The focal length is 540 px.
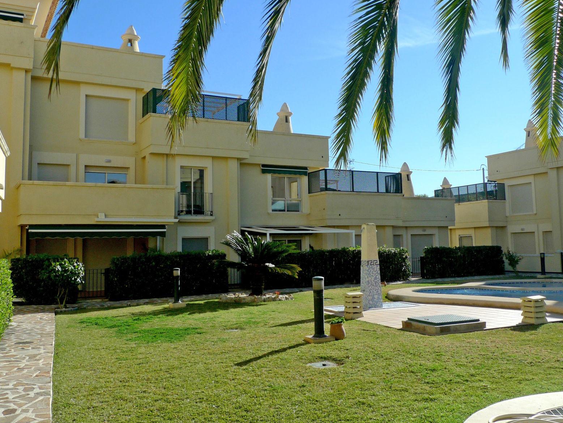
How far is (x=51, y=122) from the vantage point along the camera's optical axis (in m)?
24.0

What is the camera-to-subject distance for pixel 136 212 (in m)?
22.9

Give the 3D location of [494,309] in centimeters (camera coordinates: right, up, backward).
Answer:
(544, -248, -1362)

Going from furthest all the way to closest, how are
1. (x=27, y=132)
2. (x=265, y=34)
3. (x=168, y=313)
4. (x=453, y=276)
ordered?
(x=453, y=276) > (x=27, y=132) > (x=168, y=313) > (x=265, y=34)

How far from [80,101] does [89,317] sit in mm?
12941

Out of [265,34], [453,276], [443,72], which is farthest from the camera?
[453,276]

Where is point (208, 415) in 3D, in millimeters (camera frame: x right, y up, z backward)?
(-762, -2153, -5838)

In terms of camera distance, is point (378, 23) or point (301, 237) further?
point (301, 237)

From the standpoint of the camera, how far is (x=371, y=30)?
6.86 m

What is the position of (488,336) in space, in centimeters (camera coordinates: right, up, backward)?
(378, -227, -975)

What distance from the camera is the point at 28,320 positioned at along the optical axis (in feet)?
46.3

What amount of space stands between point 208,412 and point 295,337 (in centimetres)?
441

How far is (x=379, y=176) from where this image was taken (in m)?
30.4

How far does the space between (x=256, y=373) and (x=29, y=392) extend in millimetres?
2891

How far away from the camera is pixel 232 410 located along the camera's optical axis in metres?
5.96

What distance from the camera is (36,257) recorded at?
17349 millimetres

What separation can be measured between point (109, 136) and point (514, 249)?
84.3ft

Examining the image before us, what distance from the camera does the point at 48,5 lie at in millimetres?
26083

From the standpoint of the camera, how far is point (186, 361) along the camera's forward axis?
8.58m

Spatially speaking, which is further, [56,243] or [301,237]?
[301,237]

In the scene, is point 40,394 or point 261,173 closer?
point 40,394

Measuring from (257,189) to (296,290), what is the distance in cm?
853

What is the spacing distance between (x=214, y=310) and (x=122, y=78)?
14.1 meters
